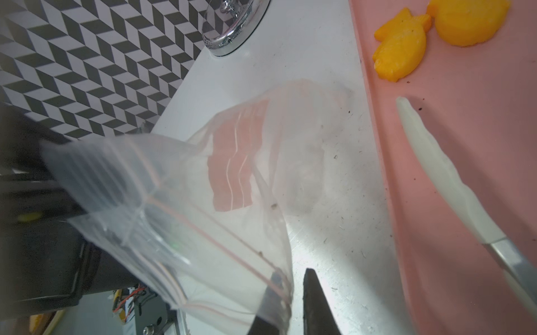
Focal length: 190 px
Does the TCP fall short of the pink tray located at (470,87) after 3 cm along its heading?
yes
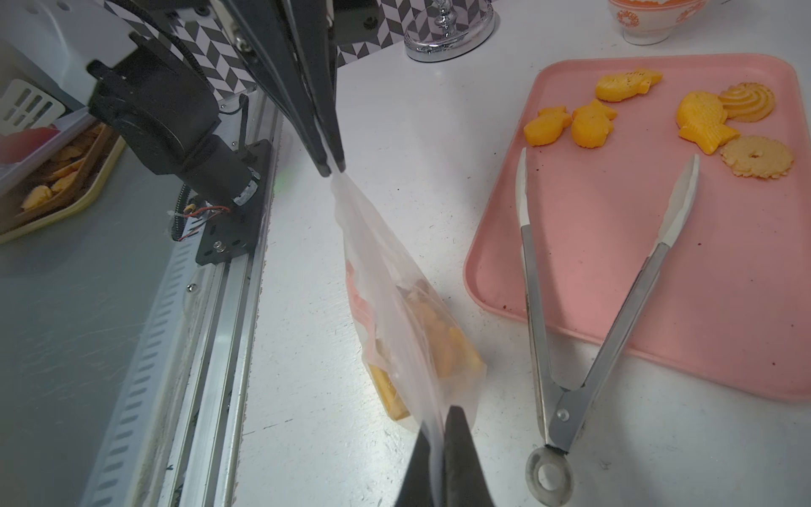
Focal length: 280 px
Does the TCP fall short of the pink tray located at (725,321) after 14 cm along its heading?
no
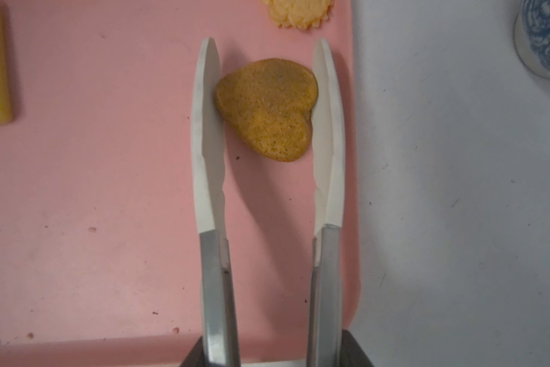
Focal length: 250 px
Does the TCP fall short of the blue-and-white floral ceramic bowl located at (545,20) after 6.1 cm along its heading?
yes
